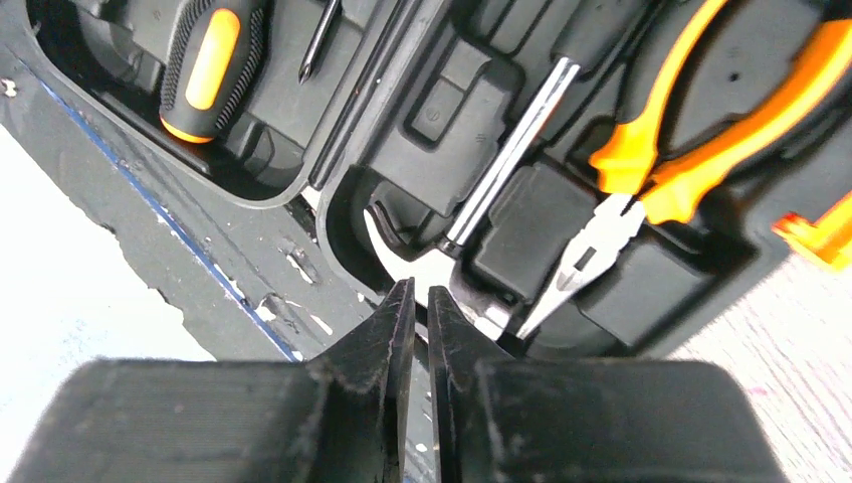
**Would cropping away the left half of this picture keep the orange latch at (821, 240) in view?
A: no
B: yes**
B

**Is the pliers at (690, 175) in the direction the gripper goes when it moves left in the camera image?
A: yes
B: no**
B

**Does the orange latch at (821, 240) sit sideways between the pliers at (690, 175) and the image's right edge?
A: yes
B: no**
A

